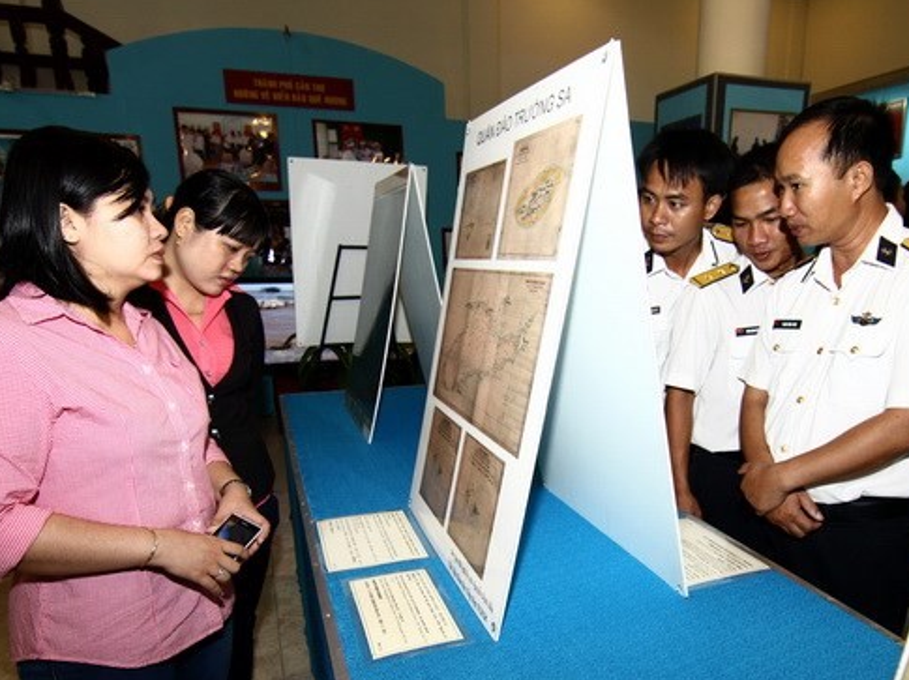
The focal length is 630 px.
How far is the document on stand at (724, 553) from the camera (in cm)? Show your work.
Edges: (682, 567), (769, 567)
True span ≈ 17.3 cm
Span in pixels = 769 − 682 = 87 px
Depth = focal length × true span / span in pixels = 630 × 17.3 / 87 = 125.3 cm
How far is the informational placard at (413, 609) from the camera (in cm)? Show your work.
Edges: (360, 623), (445, 604)
True span ≈ 14.8 cm
Span in pixels = √((445 − 360)² + (623 − 604)²) = 87 px
Depth = focal length × true span / span in pixels = 630 × 14.8 / 87 = 107.2 cm
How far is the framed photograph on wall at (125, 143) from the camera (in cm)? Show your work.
Edges: (104, 134), (142, 156)
True span ≈ 34.3 cm
Span in pixels = √((142 − 104)² + (156 − 134)²) = 44 px
Depth = focal length × true span / span in pixels = 630 × 34.3 / 44 = 491.1 cm
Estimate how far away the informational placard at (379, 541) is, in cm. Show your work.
Edges: (320, 549), (417, 534)
True span ≈ 20.6 cm
Span in pixels = √((417 − 320)² + (549 − 534)²) = 98 px
Depth = focal length × true span / span in pixels = 630 × 20.6 / 98 = 132.4 cm
